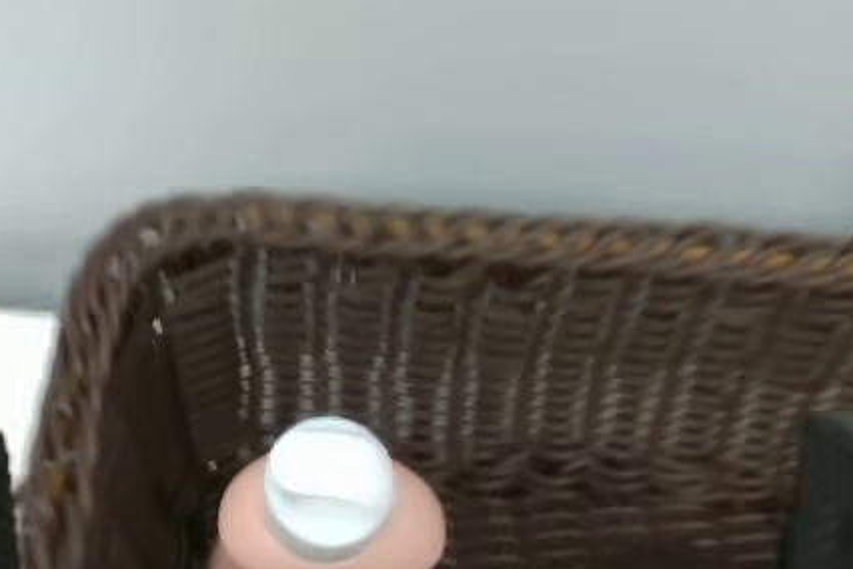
Is the dark basket at (x=561, y=313) sitting left or right of the fingertips? Right
What's the depth to the dark basket at (x=561, y=313)? Report lengths in m. 0.345 m
